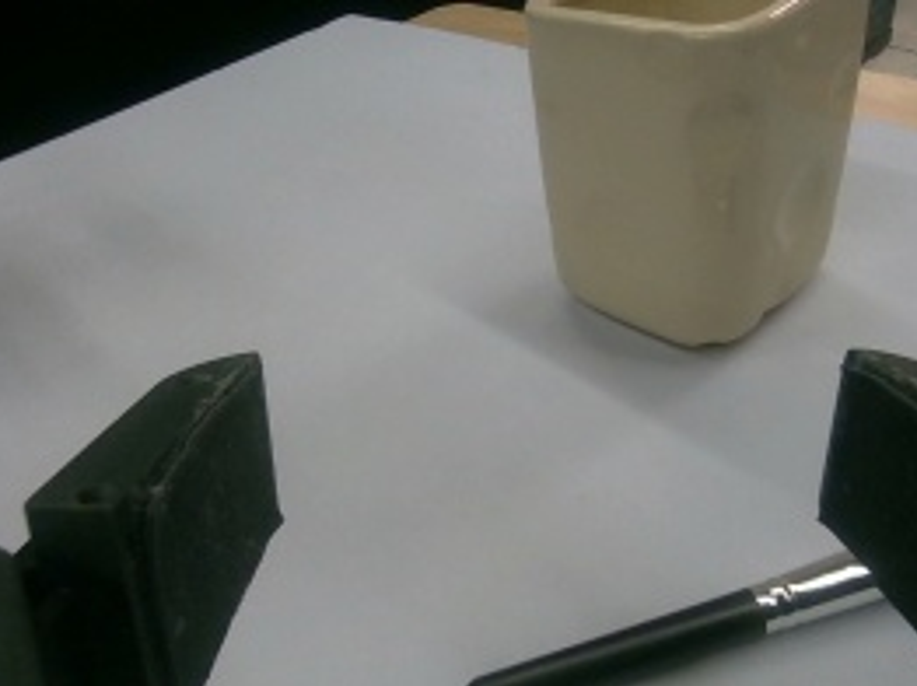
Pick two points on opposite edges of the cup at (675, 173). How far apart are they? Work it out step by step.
Physical size ≈ 9.8 cm
Edge pixels: (544, 173), (841, 173)
Size in pixels = 841 − 544 = 297 px
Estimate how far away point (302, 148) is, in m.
0.448
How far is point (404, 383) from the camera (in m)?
0.279
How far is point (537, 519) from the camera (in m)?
0.223
